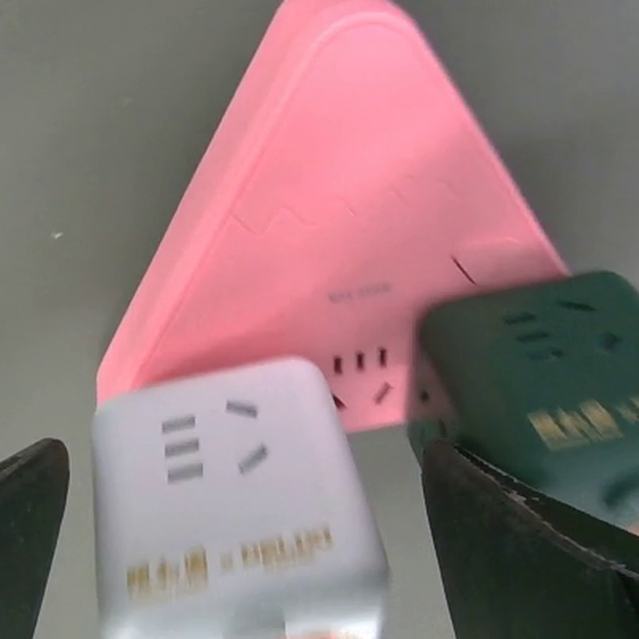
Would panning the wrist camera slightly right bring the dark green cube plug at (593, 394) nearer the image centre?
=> yes
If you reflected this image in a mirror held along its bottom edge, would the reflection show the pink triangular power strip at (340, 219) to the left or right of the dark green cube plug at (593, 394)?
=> left
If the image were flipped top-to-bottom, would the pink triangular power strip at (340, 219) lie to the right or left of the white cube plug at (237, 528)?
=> right
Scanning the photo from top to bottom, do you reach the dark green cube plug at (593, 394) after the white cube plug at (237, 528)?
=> no
